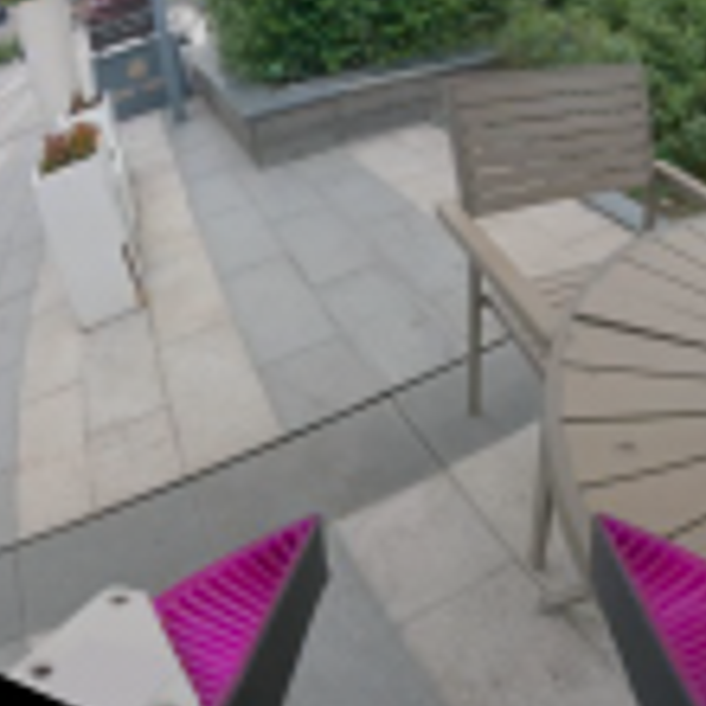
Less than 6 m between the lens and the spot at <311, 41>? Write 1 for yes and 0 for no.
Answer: 1
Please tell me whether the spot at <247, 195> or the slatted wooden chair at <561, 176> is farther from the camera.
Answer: spot at <247, 195>
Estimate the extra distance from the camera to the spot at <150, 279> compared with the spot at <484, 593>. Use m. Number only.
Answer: 1.22
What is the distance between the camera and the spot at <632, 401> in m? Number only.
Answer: 0.49
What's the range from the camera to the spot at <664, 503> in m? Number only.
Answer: 0.40
